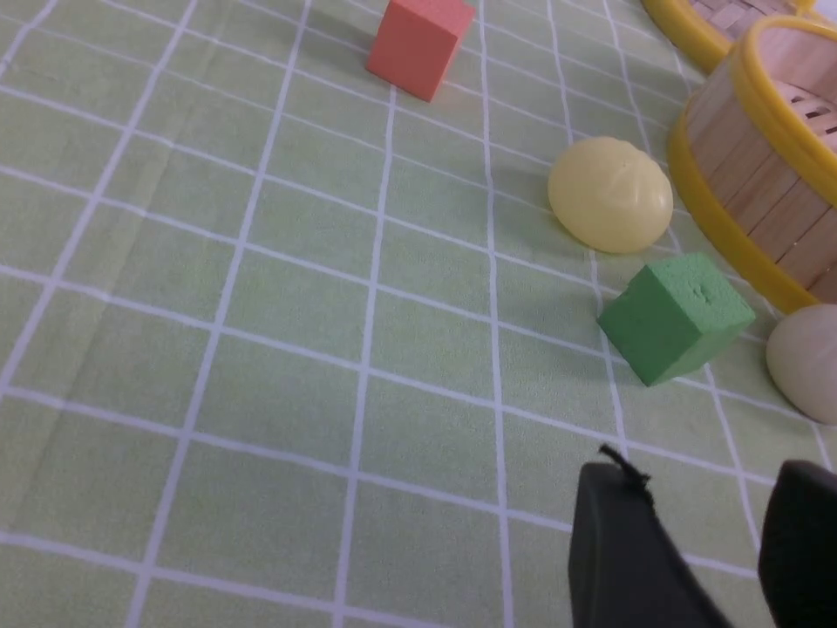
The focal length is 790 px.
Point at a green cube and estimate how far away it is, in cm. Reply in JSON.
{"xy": [677, 317], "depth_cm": 28.3}
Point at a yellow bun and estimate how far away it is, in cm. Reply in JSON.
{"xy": [607, 181], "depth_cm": 32.8}
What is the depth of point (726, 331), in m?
0.288
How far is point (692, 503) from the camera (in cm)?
26.9
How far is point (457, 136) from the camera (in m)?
0.364
